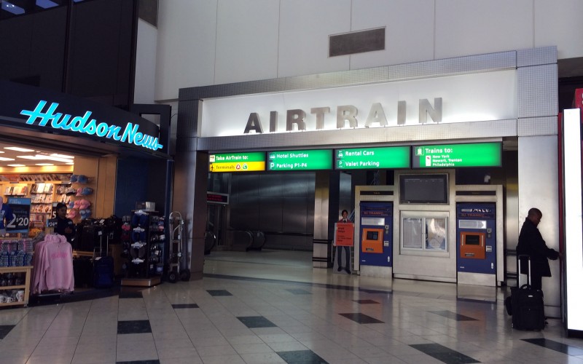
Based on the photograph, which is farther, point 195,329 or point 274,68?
point 274,68

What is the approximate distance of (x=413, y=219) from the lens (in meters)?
10.1

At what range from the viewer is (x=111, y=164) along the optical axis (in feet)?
28.8

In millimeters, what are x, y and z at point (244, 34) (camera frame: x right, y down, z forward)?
(-922, -2896, 9023)

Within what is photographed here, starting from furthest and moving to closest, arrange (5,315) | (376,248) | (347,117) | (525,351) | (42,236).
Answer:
(376,248) > (347,117) > (42,236) > (5,315) > (525,351)

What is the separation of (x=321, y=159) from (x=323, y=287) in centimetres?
238

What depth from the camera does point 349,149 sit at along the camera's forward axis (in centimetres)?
794

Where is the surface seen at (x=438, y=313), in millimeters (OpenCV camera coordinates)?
(2036, 1824, 6375)

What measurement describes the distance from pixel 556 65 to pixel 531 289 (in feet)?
10.3

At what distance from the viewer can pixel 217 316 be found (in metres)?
5.69

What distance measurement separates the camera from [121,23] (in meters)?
9.86

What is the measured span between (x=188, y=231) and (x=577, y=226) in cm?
650

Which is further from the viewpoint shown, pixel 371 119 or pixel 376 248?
pixel 376 248

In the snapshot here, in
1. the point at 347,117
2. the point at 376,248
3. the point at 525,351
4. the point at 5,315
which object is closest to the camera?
the point at 525,351

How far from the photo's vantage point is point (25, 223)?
6543 millimetres

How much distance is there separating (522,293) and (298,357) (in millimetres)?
3149

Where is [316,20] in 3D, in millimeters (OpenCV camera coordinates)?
(459, -2962, 8398)

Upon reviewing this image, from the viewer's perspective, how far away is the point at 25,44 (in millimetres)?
10281

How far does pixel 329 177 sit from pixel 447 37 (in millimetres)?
6071

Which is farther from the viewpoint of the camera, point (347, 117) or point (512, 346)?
point (347, 117)

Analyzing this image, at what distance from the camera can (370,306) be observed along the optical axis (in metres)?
6.70

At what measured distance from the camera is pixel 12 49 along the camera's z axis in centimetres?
1039

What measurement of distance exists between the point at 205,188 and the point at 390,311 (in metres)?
4.65
